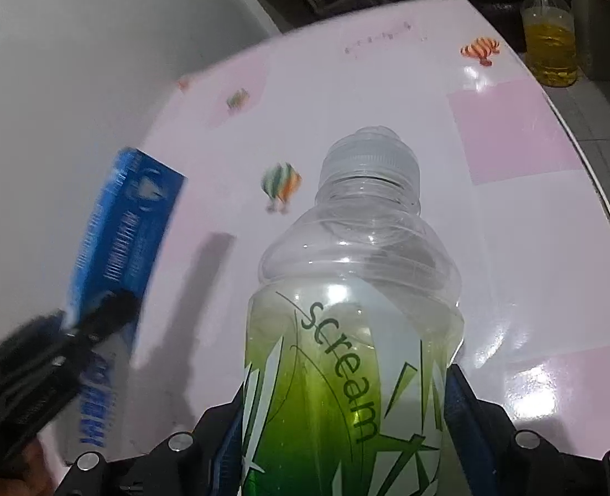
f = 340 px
(1) between the table at (521, 234) and the spot at (571, 339) which is further from camera
Solution: the table at (521, 234)
(2) distance from camera to the spot at (200, 454)?
Solution: about 7.1 centimetres
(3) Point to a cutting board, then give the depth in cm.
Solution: not in the image
(4) Where in the image do you see the green label, and how far from the camera (in cm)?
Solution: (349, 368), 7.4 centimetres
